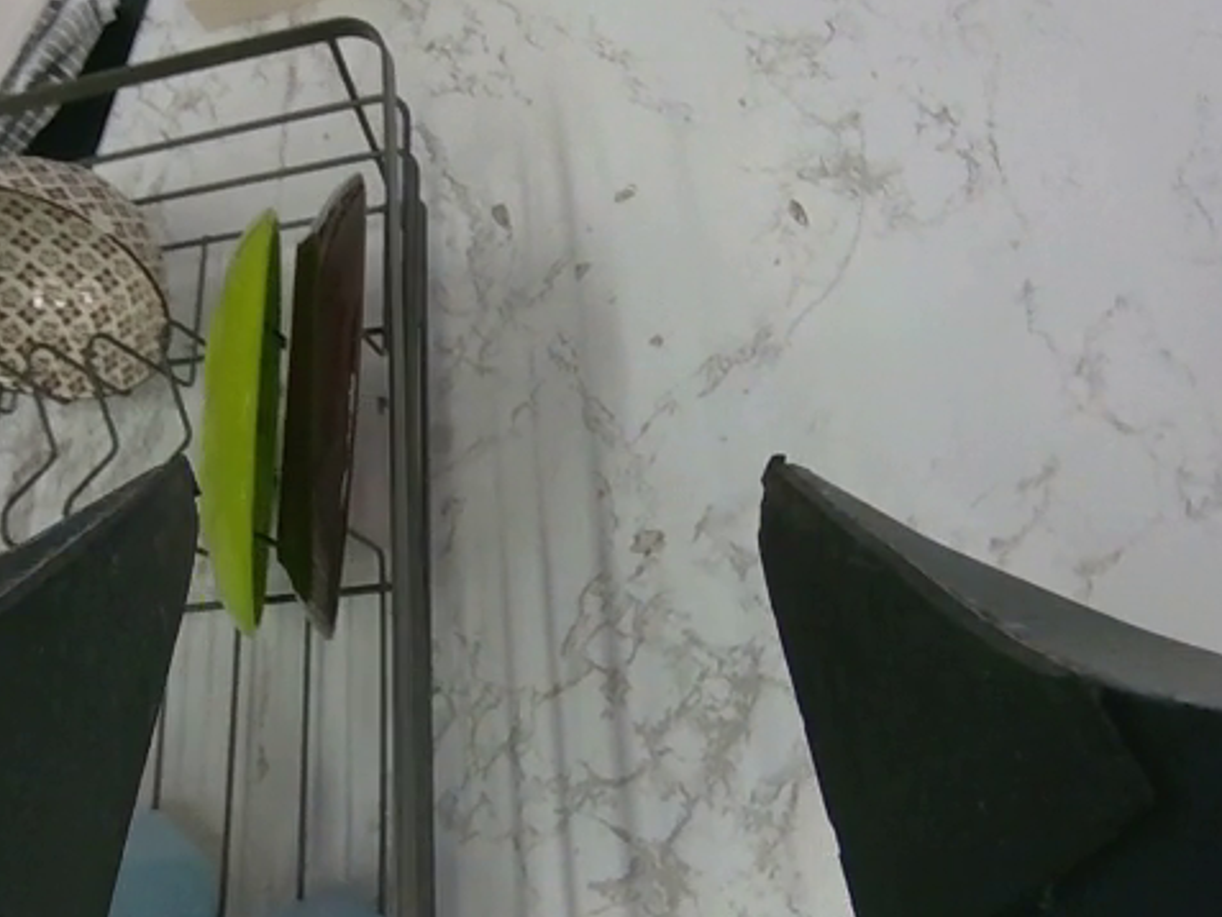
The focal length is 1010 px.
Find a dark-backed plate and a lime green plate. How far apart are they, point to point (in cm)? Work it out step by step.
Dark-backed plate: pixel (329, 285), depth ≈ 30.1 cm
Lime green plate: pixel (244, 334), depth ≈ 29.7 cm
Gap across the image ≈ 2.9 cm
Depth gap = 30.1 − 29.7 = 0.4 cm
Total distance = √(gap across the image² + depth gap²) = √(2.9² + 0.4²) = 2.9 cm
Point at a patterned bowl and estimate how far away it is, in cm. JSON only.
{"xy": [21, 270], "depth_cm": 44.9}
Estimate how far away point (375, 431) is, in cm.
42.6
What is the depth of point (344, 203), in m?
0.33
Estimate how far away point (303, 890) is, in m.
0.36
